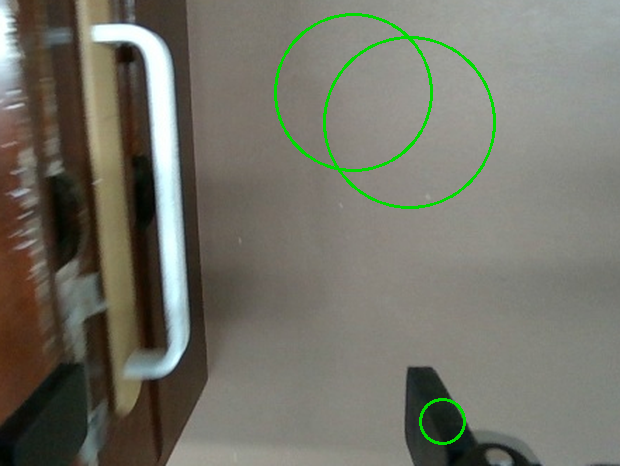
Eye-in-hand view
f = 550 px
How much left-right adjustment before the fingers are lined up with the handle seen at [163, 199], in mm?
Left 44 mm
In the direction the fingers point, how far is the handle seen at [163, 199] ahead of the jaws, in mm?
~95 mm
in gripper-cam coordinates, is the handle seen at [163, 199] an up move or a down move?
Up
